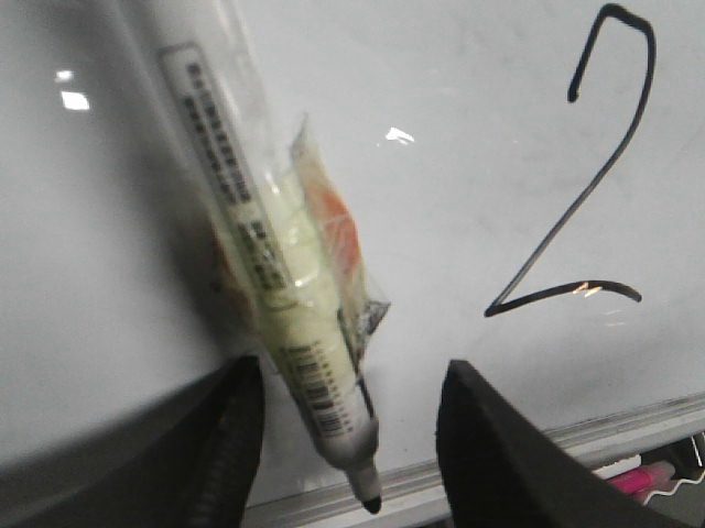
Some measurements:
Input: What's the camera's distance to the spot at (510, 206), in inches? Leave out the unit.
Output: 5.9
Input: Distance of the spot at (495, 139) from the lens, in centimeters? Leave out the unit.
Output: 13.8
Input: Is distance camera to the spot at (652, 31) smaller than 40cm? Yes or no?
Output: Yes.
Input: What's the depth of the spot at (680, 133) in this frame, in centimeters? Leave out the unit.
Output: 17.6
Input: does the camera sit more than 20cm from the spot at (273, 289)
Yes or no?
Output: No.
